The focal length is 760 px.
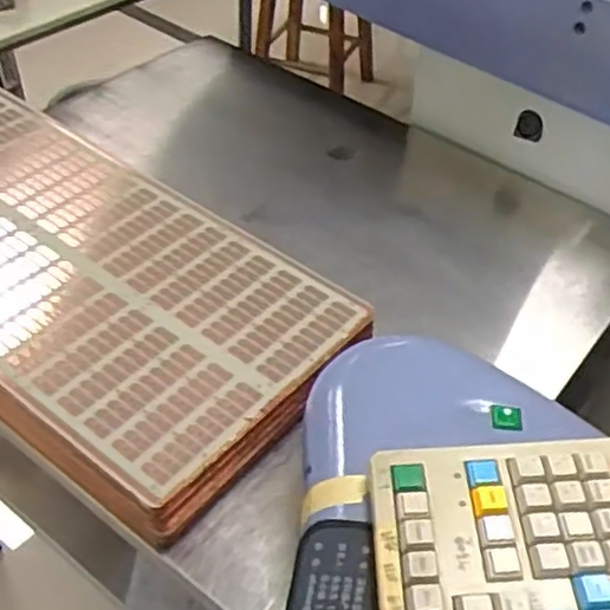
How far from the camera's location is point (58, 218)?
2.415 feet

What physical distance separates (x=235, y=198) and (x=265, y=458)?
13.93 inches

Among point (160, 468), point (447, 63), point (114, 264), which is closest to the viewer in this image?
point (160, 468)

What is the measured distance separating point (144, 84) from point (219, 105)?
0.10m

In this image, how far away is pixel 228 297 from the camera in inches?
26.30

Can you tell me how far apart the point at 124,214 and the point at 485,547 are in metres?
0.48

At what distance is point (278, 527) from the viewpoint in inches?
22.33

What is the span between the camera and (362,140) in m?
0.94

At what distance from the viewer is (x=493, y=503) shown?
42.6 cm

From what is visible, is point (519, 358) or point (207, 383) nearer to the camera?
point (207, 383)

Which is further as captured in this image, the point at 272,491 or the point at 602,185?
the point at 602,185

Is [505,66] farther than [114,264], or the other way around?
[505,66]

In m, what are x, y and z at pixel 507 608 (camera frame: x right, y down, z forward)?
(0.102, 0.153, 0.380)

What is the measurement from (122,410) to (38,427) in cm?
6.5

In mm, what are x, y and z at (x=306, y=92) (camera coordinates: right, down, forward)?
(3, -284, 1023)

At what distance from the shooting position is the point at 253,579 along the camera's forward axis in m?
0.54

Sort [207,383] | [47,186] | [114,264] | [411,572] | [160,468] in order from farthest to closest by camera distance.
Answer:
[47,186], [114,264], [207,383], [160,468], [411,572]

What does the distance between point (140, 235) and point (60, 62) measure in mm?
915

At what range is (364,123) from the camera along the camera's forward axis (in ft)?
3.15

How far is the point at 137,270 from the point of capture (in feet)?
2.25

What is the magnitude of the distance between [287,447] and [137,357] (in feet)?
0.46

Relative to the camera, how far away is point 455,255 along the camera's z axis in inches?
31.17

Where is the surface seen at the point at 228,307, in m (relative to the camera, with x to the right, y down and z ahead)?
(-0.064, 0.002, 0.657)
